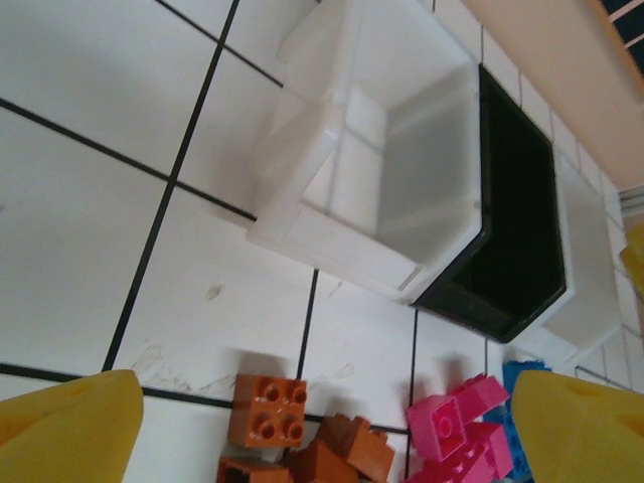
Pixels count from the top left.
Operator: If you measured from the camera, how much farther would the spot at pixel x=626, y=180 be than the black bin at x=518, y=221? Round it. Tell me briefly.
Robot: Something like 43cm.
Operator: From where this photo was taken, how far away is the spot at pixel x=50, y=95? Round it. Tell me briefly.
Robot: Roughly 18cm from the viewpoint.
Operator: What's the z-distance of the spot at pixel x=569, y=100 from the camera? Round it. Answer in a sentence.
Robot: It's about 62cm away.
